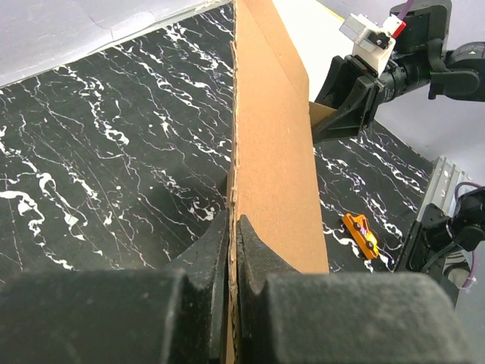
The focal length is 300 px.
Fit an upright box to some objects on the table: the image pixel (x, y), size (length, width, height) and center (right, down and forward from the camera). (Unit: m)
- orange plastic toy: [358, 226]; [0.089, 0.039, 0.021]; [0.225, 0.098, 0.556] m

